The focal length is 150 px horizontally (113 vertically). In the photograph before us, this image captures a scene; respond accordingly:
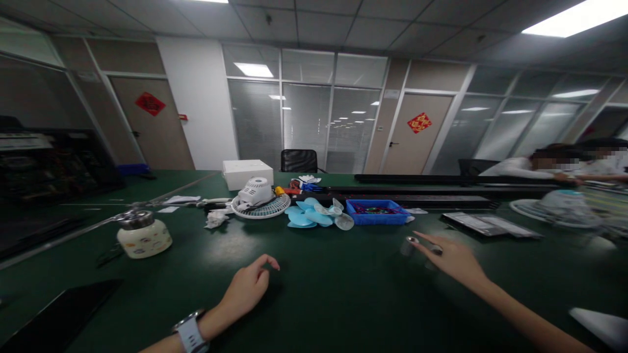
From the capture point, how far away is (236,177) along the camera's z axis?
30.15 inches

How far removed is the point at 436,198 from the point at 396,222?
0.339 metres

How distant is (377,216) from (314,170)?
57.92 inches

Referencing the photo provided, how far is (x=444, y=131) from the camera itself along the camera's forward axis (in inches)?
126.25

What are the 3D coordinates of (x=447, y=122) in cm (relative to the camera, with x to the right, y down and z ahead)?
(257.4, -147.1, 300.8)

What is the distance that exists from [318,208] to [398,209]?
1.022 feet

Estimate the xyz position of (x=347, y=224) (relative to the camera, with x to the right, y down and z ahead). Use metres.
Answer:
(0.106, 0.206, 0.516)

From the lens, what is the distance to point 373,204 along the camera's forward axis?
2.091 ft

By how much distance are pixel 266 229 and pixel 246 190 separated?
0.183 metres

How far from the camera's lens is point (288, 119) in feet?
10.137

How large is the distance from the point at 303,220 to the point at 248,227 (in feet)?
0.609

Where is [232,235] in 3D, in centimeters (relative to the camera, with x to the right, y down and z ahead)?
(-24.7, 22.6, 45.6)

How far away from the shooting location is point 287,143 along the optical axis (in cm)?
364.5

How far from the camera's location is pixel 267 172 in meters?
0.849

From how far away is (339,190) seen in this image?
0.769 m

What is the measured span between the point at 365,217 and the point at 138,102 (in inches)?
182.63

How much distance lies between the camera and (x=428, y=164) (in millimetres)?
3598

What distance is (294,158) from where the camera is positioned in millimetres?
1824
